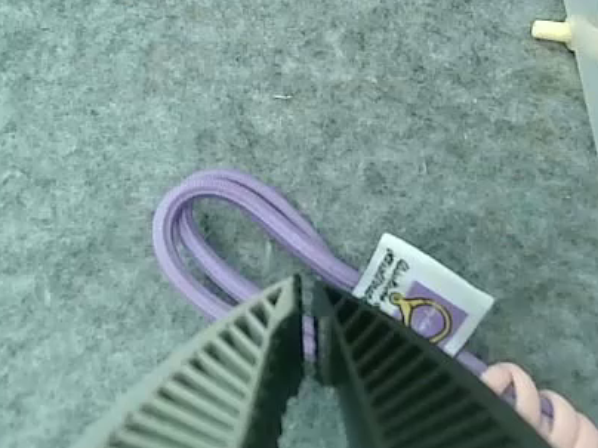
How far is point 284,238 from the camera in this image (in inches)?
6.74

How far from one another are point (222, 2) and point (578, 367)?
14.6cm

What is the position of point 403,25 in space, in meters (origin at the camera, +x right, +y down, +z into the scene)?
(0.032, -0.061, 0.202)

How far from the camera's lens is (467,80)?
0.642 ft

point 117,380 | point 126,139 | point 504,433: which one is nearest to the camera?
point 504,433

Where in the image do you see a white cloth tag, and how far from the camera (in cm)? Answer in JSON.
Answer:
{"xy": [427, 297], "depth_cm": 15.5}

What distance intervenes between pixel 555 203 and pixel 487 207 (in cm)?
2.0

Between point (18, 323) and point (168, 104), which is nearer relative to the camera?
point (18, 323)

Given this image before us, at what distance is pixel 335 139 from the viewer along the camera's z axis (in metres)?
0.189

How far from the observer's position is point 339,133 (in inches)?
7.45

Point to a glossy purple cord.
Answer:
(170, 228)

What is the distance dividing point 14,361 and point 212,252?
0.052m

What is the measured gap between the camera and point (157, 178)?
184mm

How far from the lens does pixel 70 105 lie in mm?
191

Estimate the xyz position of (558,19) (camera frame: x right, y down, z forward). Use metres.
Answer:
(0.082, -0.065, 0.204)

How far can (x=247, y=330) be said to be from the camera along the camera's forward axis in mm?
122

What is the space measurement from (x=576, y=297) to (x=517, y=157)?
43 mm

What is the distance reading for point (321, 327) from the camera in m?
0.127

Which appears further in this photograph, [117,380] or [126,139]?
[126,139]

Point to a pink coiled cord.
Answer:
(552,423)
